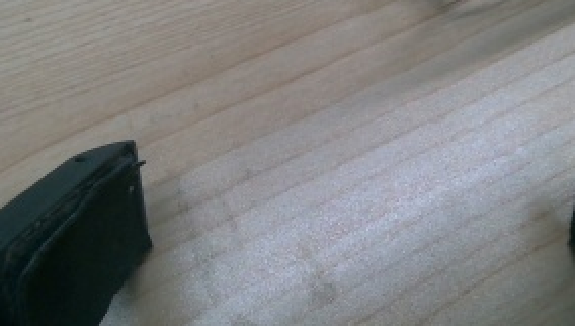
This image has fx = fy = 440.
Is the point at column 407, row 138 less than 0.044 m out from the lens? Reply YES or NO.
NO

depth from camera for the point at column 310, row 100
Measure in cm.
roughly 11.0 cm

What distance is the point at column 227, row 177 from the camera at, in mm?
roughly 104 mm

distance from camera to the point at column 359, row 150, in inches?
roughly 4.1 in

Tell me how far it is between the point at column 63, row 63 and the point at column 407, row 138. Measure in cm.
roughly 9.2 cm

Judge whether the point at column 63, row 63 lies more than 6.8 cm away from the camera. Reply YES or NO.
YES

